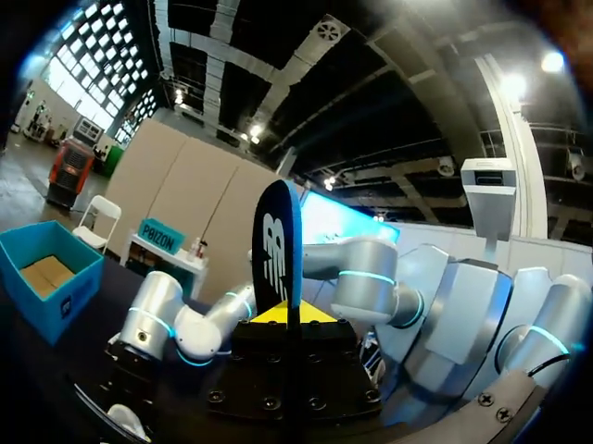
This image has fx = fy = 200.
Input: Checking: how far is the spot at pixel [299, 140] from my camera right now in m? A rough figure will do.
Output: 6.4
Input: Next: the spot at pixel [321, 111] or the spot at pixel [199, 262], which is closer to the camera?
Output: spot at pixel [199, 262]
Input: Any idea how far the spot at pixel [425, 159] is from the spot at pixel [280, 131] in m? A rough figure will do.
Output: 4.9
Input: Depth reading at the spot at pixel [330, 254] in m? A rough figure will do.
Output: 0.4
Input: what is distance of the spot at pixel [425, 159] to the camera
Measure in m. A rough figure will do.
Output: 4.5
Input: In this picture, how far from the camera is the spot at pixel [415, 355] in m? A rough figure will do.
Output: 0.4
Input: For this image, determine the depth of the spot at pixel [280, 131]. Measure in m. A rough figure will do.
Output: 6.4
